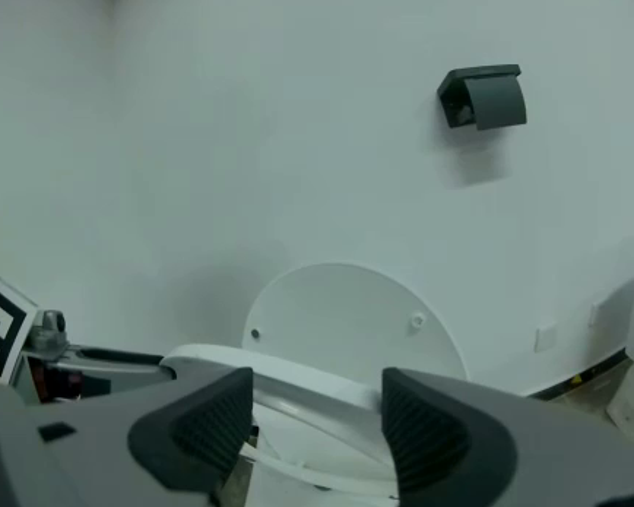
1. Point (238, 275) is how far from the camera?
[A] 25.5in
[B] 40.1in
A
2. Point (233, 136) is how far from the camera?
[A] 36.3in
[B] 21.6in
B
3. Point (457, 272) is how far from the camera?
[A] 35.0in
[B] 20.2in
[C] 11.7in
B
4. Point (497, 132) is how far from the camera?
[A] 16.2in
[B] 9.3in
A
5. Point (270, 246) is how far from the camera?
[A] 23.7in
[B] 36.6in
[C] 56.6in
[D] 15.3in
A
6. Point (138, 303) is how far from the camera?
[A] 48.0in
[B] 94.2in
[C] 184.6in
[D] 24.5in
D
